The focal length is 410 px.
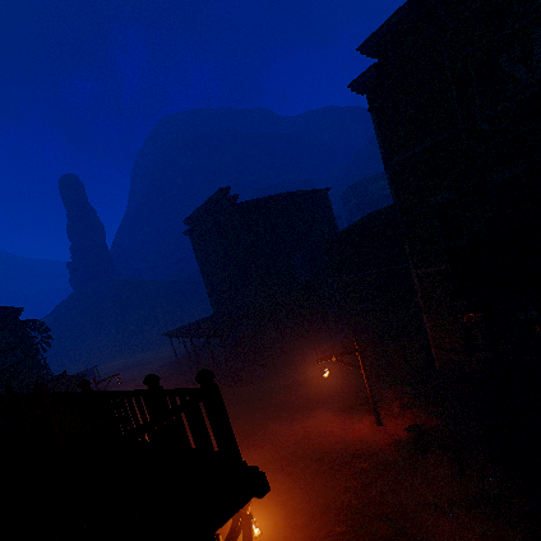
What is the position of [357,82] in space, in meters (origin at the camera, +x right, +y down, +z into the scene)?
(3.01, -6.48, 15.43)

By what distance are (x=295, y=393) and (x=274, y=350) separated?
766 cm

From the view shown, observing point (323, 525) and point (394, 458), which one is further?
point (394, 458)

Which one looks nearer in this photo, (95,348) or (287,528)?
(287,528)

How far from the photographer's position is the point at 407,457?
1207cm

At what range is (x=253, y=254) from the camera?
93.9 ft

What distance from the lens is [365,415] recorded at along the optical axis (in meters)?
16.0

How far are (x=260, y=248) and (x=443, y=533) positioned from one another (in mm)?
22137

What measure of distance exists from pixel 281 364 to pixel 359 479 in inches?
667

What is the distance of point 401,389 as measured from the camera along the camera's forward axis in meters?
17.7

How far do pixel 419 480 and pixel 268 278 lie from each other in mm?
19302

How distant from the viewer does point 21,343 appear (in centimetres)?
2251

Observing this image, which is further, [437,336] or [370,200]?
[370,200]

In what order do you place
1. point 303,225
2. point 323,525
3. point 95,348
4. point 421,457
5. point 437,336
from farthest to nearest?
point 95,348, point 303,225, point 437,336, point 421,457, point 323,525

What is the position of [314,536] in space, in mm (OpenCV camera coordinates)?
(1126, 6693, 9605)

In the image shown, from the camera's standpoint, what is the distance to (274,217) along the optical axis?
29882 millimetres

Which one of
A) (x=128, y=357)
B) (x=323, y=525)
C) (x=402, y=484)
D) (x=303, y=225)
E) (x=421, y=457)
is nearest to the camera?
(x=323, y=525)

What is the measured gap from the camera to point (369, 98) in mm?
15534

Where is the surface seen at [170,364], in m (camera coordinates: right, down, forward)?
(-10.89, 10.16, 42.95)

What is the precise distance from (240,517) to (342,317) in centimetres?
2126

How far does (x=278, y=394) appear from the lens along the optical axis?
2182 centimetres

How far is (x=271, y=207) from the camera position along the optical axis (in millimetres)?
29850

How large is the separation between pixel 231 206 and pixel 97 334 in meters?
53.5
